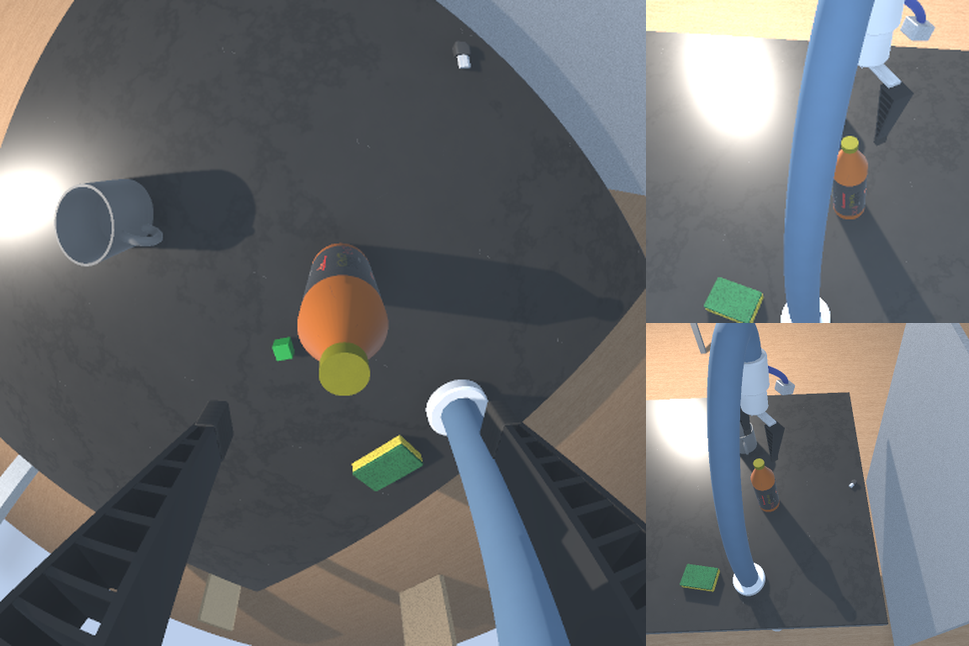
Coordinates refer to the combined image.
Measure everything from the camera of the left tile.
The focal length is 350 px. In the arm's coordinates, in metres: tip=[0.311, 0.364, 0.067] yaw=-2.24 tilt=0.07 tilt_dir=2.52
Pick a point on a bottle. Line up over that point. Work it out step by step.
Bottle: at (342, 318)
Spot straight below the gripper: (351, 331)
Gap right in the picture ≈ -0.007 m
Gap up in the picture ≈ 0.005 m
Picture right, in the arm's axes = (cos(yaw), sin(yaw)) = (cos(-2.24), sin(-2.24)) = (-0.620, -0.784)
Picture up, in the arm's axes = (-sin(yaw), cos(yaw)) = (0.784, -0.620)
Move = gap right × picture right + gap up × picture up = -0.007 × (-0.620, -0.784) + 0.005 × (0.784, -0.620) = (0.008, 0.002) m
Goal = tip + move = (0.311, 0.364) + (0.008, 0.002) = (0.319, 0.366) m
Length of the move = √(0.008² + 0.002²) = 0.008 m
Lined up to begin with (within 0.02 m)? 0.008 < 0.02, so yes
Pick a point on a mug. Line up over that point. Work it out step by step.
Mug: at (93, 222)
Spot straight below the gripper: (351, 331)
Gap right in the picture ≈ -0.319 m
Gap up in the picture ≈ 0.063 m
Picture right, in the arm's axes = (cos(yaw), sin(yaw)) = (cos(-2.24), sin(-2.24)) = (-0.620, -0.784)
Picture up, in the arm's axes = (-sin(yaw), cos(yaw)) = (0.784, -0.620)
Move = gap right × picture right + gap up × picture up = -0.319 × (-0.620, -0.784) + 0.063 × (0.784, -0.620) = (0.247, 0.211) m
Goal = tip + move = (0.311, 0.364) + (0.247, 0.211) = (0.558, 0.575) m
Length of the move = √(0.247² + 0.211²) = 0.325 m
Lined up to begin with (within 0.02 m)? 0.325 ≥ 0.02, so no
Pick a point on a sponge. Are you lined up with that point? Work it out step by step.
Sponge: at (387, 463)
Spot straight below the gripper: (351, 331)
Gap right in the picture ≈ 0.068 m
Gap up in the picture ≈ -0.298 m
Picture right, in the arm's axes = (cos(yaw), sin(yaw)) = (cos(-2.24), sin(-2.24)) = (-0.620, -0.784)
Picture up, in the arm's axes = (-sin(yaw), cos(yaw)) = (0.784, -0.620)
Move = gap right × picture right + gap up × picture up = 0.068 × (-0.620, -0.784) + (-0.298) × (0.784, -0.620) = (-0.276, 0.131) m
Goal = tip + move = (0.311, 0.364) + (-0.276, 0.131) = (0.035, 0.495) m
Length of the move = √((-0.276)² + 0.131²) = 0.306 m
Lined up (within 0.02 m)? 0.306 ≥ 0.02, so no
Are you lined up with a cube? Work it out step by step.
Cube: at (283, 349)
Spot straight below the gripper: (351, 331)
Gap right in the picture ≈ -0.074 m
Gap up in the picture ≈ -0.106 m
Picture right, in the arm's axes = (cos(yaw), sin(yaw)) = (cos(-2.24), sin(-2.24)) = (-0.620, -0.784)
Picture up, in the arm's axes = (-sin(yaw), cos(yaw)) = (0.784, -0.620)
Move = gap right × picture right + gap up × picture up = -0.074 × (-0.620, -0.784) + (-0.106) × (0.784, -0.620) = (-0.037, 0.124) m
Goal = tip + move = (0.311, 0.364) + (-0.037, 0.124) = (0.274, 0.488) m
Length of the move = √((-0.037)² + 0.124²) = 0.129 m
Lined up (within 0.02 m)? 0.129 ≥ 0.02, so no
